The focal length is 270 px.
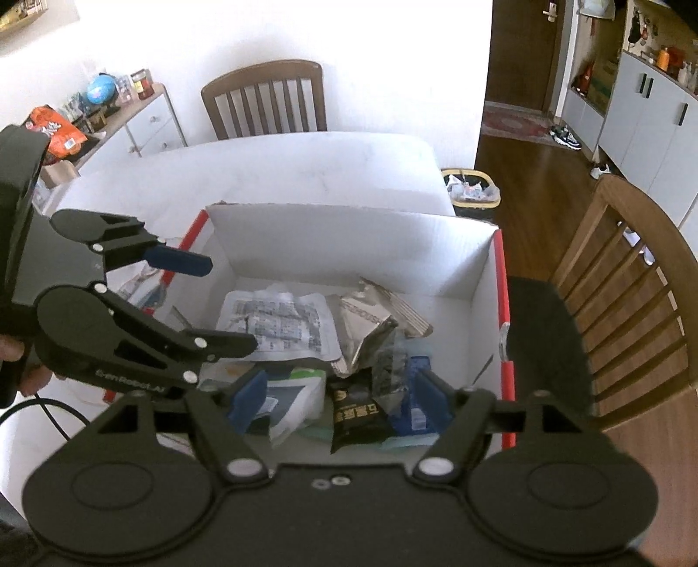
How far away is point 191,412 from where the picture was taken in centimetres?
7.1

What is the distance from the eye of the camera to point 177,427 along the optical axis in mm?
71

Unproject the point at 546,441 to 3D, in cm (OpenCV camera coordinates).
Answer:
(5.6, 3.9, 5.2)

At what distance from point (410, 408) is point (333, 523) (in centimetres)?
16.6

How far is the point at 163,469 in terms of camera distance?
0.144 feet

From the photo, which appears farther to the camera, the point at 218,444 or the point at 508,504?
the point at 218,444

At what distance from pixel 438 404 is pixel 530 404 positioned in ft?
0.135

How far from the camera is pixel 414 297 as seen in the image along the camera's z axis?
0.890 ft

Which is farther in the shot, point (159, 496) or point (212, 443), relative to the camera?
point (212, 443)

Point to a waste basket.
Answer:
(471, 188)

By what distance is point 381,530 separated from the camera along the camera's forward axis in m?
0.038

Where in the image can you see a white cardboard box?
(349, 249)

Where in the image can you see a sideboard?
(131,118)

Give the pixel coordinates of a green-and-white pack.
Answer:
(301,388)

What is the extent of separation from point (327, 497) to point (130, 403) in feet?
0.229

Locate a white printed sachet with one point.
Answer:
(279, 323)

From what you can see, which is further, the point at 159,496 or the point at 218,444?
the point at 218,444

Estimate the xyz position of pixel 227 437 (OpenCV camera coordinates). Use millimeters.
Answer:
(-31, 37, 62)

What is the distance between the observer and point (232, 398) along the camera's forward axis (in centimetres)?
9.6

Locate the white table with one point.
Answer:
(284, 175)

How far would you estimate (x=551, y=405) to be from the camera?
0.070 m

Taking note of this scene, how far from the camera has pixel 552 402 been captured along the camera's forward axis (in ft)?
0.233
